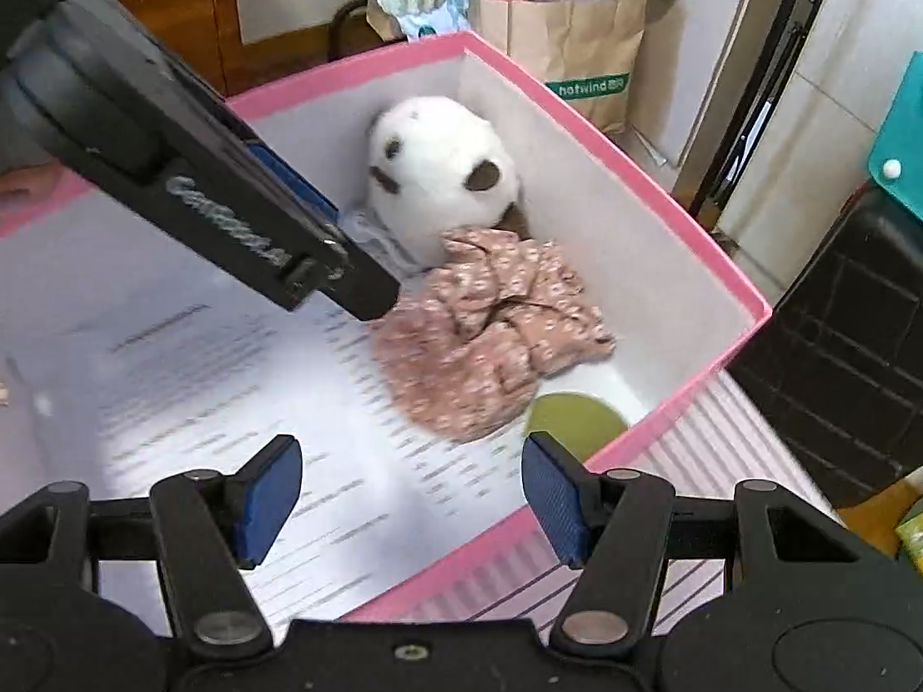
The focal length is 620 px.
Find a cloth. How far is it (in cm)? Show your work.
Location: (467, 346)
Edges: (388, 387), (569, 266)
Size in pixels = √((569 - 388)² + (387 - 266)²) = 218 px
Physical size ≈ 10.3 cm
Depth = focal length · physical size / size in pixels = 620 · 10.3 / 218 = 29.3 cm
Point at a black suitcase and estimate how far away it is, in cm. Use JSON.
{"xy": [888, 349], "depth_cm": 64.3}
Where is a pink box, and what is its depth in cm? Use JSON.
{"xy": [679, 308], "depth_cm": 24.7}
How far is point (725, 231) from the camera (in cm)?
108.7
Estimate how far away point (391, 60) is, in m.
0.284
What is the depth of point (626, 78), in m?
1.056
